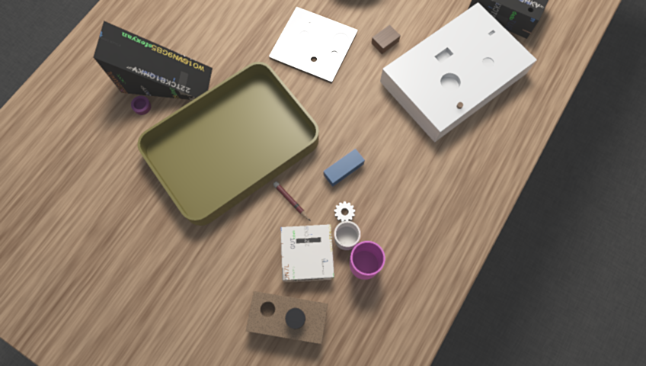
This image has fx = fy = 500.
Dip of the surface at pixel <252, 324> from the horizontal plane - 0°
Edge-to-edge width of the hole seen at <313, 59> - 0.5 inches
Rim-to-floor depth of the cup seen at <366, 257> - 2.4 inches
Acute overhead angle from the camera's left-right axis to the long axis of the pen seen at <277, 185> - 47°
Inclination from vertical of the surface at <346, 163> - 90°
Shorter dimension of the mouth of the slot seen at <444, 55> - 0.7 inches
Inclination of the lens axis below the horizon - 72°
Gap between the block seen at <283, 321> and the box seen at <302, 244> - 0.9 inches
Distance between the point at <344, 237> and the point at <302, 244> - 2.8 inches
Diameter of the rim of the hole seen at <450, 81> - 1.3 inches
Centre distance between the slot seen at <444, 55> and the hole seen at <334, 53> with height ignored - 7.3 inches
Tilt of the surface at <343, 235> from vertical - 90°
